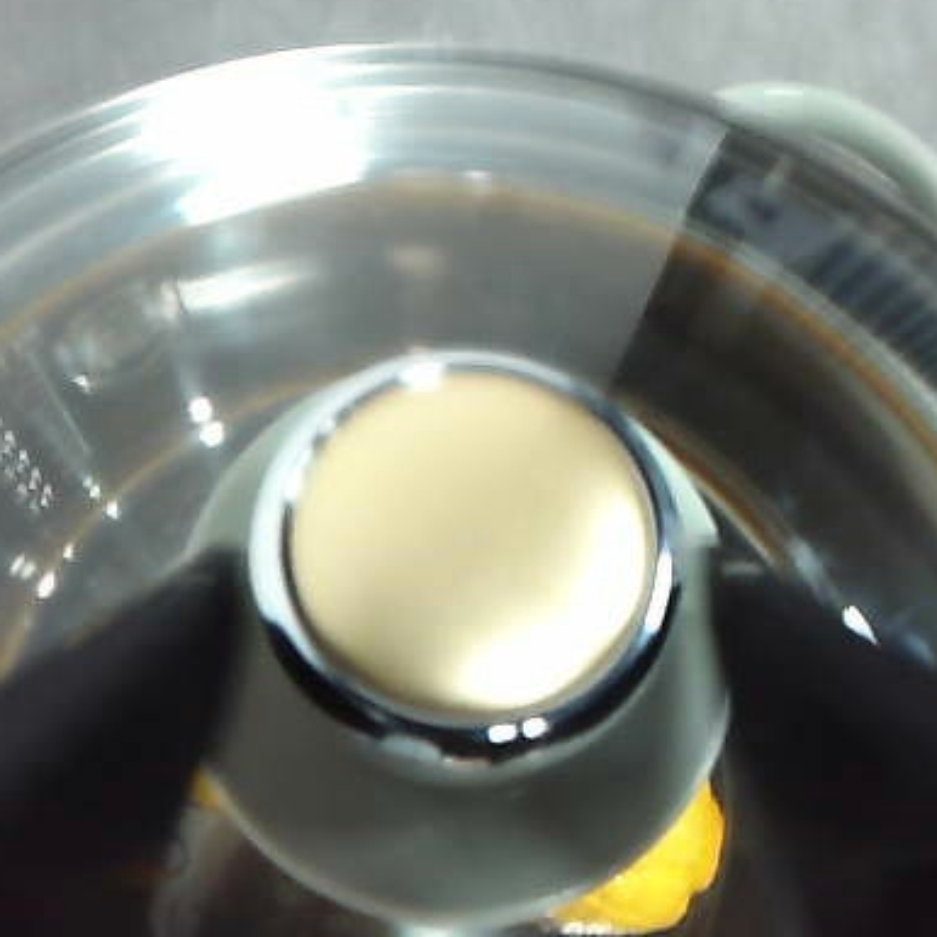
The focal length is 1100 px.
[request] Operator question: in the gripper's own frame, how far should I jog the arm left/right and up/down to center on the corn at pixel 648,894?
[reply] right: 34mm, down: 98mm
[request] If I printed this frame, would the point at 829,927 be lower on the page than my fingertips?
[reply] yes
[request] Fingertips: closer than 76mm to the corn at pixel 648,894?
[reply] no
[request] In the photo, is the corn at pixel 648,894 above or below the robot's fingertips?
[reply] below
